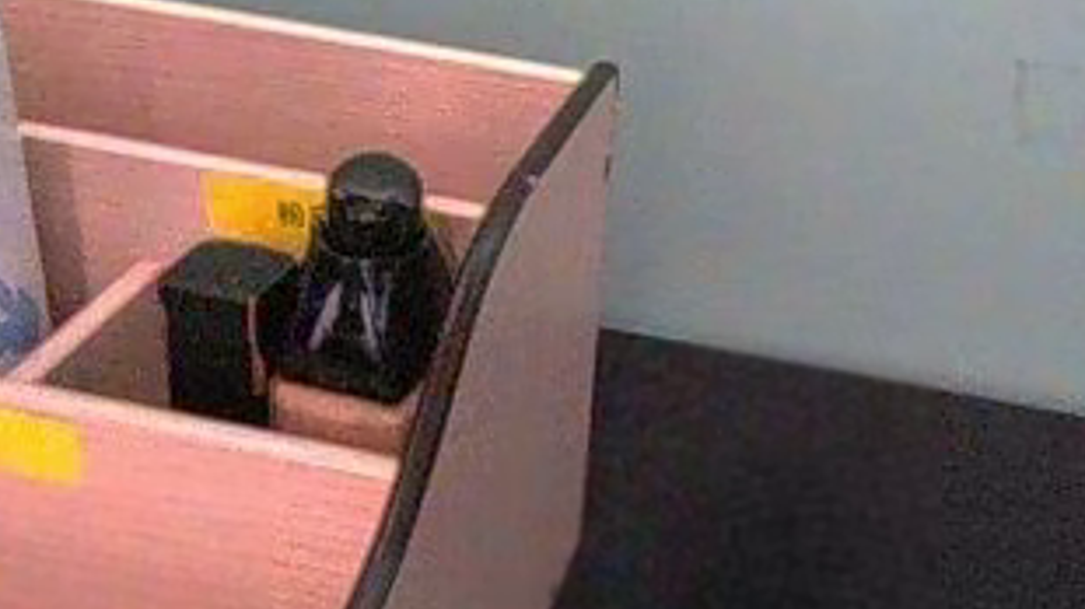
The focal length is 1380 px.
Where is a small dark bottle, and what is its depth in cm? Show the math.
Location: (379, 281)
Opposite edges: (348, 394), (407, 167)
Size in the image = sqrt((407 - 348)**2 + (394 - 167)**2) = 235 px
True size ~ 4.2 cm
Depth = focal length * true size / size in the image = 1380 * 4.2 / 235 = 24.7 cm
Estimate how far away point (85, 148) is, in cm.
28.0
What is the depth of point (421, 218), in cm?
24.7
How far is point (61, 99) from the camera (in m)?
0.336
